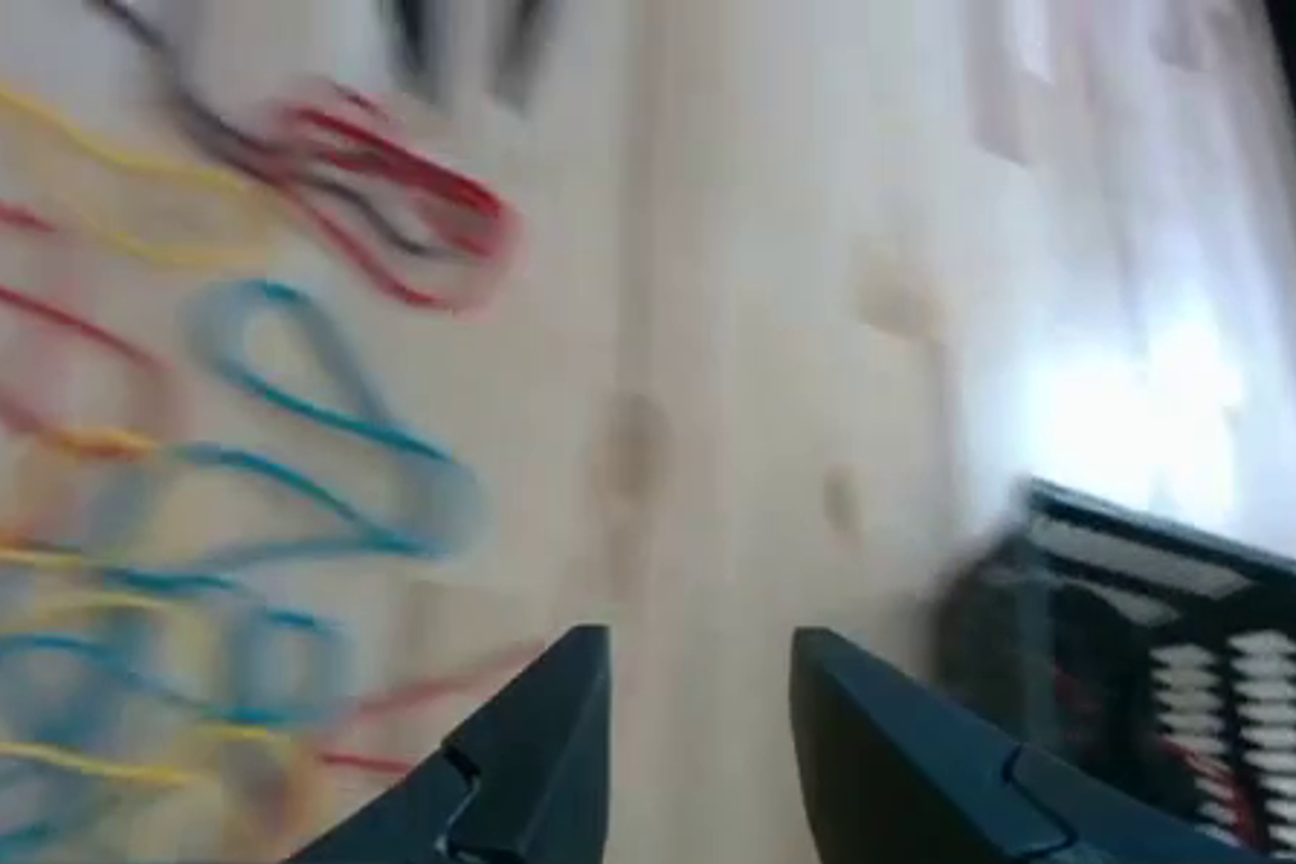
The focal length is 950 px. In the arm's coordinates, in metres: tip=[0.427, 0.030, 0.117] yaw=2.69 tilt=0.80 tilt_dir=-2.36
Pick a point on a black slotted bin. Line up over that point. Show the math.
Black slotted bin: at (1123, 627)
Where the gripper would land: (503, 787)
Gap right in the image ≈ 0.191 m
Gap up in the image ≈ 0.054 m
Image right, in the arm's axes = (cos(yaw), sin(yaw)) = (cos(2.69), sin(2.69)) = (-0.900, 0.436)
Image up, in the arm's axes = (-sin(yaw), cos(yaw)) = (-0.436, -0.900)
Move = gap right * image right + gap up * image up = 0.191 * (-0.900, 0.436) + 0.054 * (-0.436, -0.900) = (-0.195, 0.035) m
New position = tip + move = (0.427, 0.030) + (-0.195, 0.035) = (0.232, 0.065) m
Distance to move = sqrt((-0.195)^2 + 0.035^2) = 0.198 m
Lined up before moving (within 0.02 m)? 0.198 >= 0.02, so no
